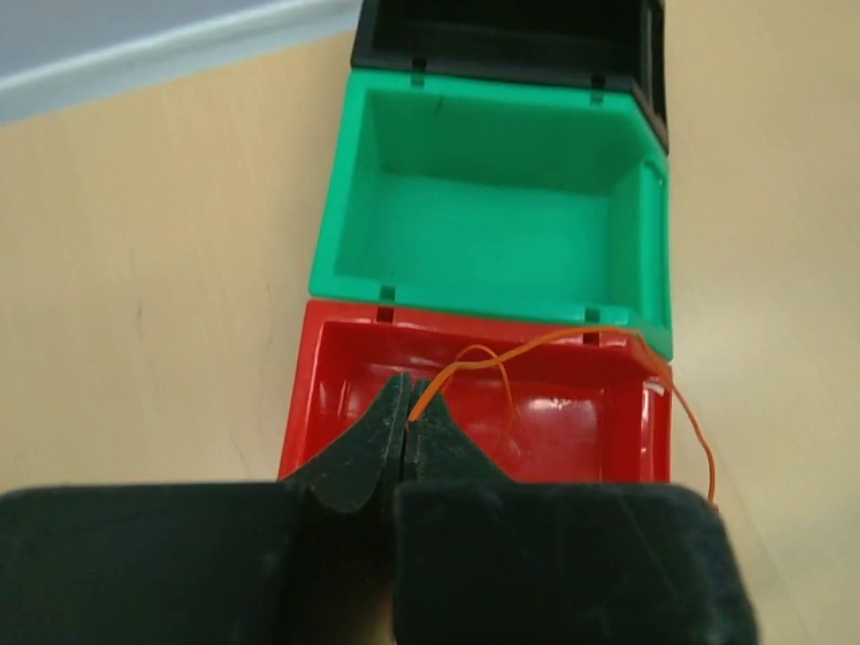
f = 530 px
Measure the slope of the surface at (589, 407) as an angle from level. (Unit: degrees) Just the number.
3
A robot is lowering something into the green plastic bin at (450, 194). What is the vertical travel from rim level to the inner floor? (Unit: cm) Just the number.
7.6
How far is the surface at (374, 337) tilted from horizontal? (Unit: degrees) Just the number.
88
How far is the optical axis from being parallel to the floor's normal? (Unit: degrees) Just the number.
16
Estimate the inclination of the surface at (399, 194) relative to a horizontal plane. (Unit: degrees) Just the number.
3
